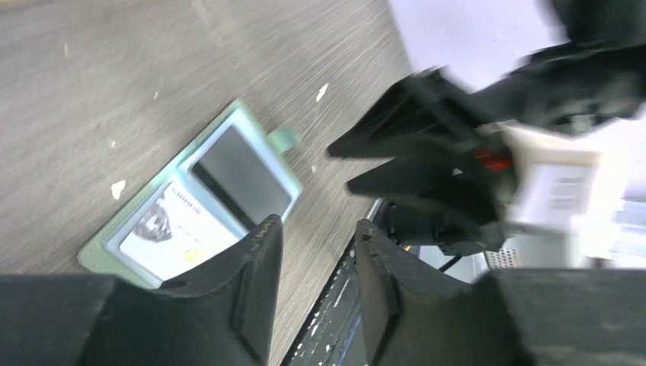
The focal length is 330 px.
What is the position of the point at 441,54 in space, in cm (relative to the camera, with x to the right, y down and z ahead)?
(20.8, -22.9, 57.4)

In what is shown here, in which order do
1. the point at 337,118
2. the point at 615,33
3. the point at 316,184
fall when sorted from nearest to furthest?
the point at 615,33 → the point at 316,184 → the point at 337,118

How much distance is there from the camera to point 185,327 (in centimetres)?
5.1

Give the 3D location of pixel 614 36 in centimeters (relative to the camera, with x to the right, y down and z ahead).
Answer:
(14.6, -7.5, 16.3)

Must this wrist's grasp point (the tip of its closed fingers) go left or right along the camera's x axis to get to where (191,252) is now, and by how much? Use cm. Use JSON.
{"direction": "left", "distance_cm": 8.7}

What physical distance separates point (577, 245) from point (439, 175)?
0.117 meters

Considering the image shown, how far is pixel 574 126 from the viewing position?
0.193 metres

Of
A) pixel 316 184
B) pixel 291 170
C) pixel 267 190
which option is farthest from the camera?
pixel 316 184

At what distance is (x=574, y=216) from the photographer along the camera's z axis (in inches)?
5.09

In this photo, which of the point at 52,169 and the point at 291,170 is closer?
the point at 52,169

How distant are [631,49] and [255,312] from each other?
0.763 ft

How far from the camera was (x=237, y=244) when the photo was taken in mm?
107

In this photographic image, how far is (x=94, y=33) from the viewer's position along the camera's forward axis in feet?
0.635

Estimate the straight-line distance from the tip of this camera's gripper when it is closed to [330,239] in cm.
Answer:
20.4

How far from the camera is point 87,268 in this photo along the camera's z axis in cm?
17.9

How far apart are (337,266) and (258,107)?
7.29 inches

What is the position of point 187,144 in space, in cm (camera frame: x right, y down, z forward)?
(-9.6, -2.9, 23.3)

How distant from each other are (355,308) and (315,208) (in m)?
0.126

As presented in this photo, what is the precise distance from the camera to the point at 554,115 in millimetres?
189

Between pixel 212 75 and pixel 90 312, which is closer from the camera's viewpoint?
pixel 90 312

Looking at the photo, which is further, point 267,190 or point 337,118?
point 337,118

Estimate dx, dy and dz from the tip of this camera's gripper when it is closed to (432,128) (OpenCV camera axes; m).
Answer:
(0.068, -0.052, 0.048)

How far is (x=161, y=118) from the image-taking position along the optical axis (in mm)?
221

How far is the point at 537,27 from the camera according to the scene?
49.7 centimetres

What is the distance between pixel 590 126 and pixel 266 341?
8.52 inches

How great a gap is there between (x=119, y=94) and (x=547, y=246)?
24.2cm

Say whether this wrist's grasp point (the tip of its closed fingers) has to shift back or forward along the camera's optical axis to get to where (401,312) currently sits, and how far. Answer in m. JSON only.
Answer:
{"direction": "back", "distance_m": 0.088}
